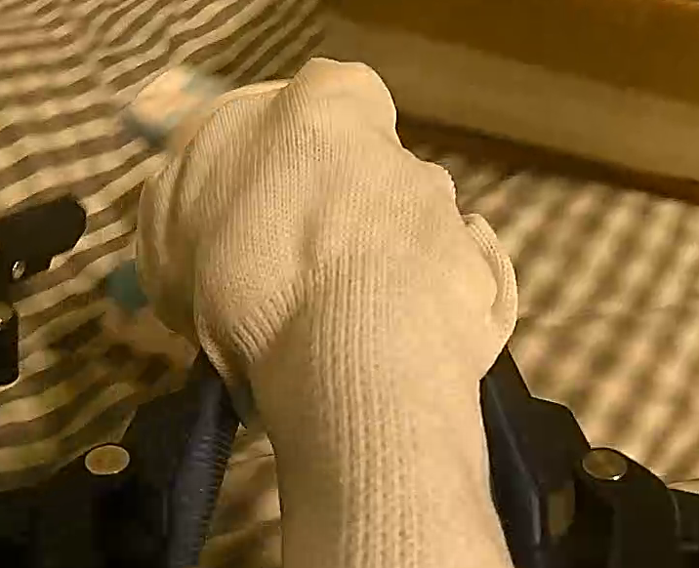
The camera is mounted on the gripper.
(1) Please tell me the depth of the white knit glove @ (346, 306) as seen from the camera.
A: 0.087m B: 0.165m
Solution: A
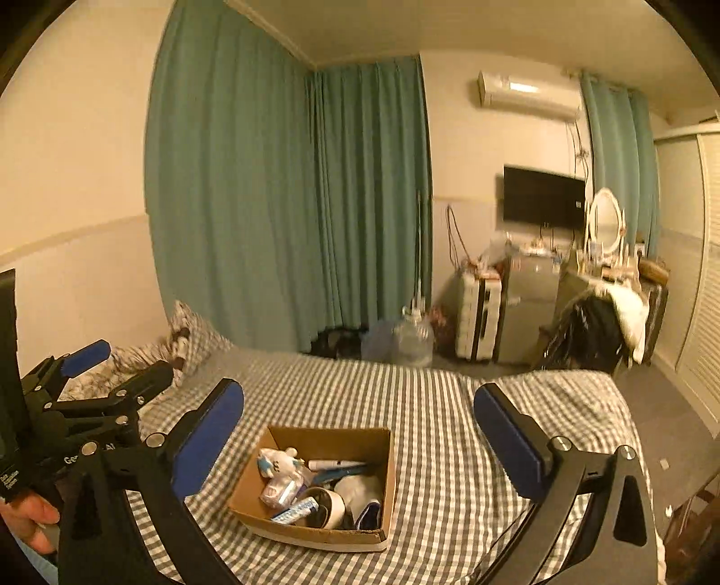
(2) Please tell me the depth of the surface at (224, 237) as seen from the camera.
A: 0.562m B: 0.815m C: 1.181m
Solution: C
